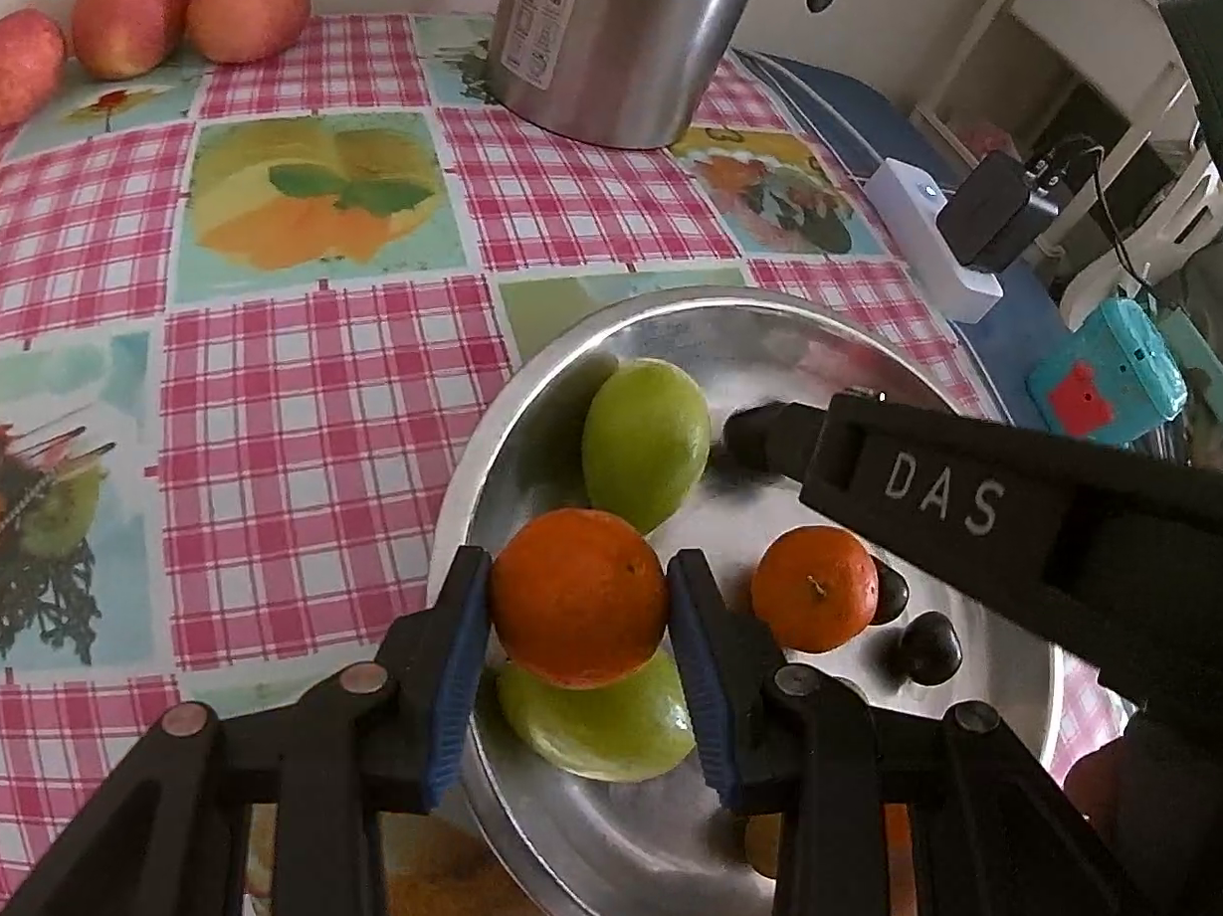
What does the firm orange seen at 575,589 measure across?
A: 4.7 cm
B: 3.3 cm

B

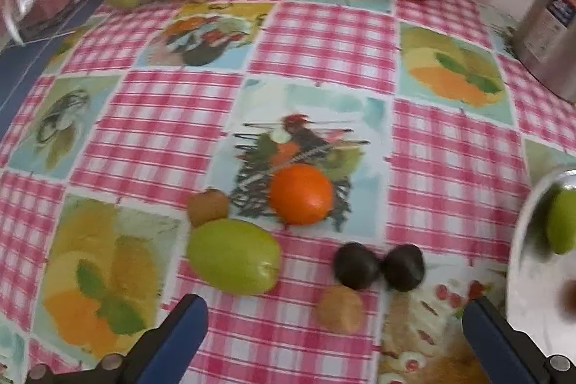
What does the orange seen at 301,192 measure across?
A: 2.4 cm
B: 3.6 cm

B

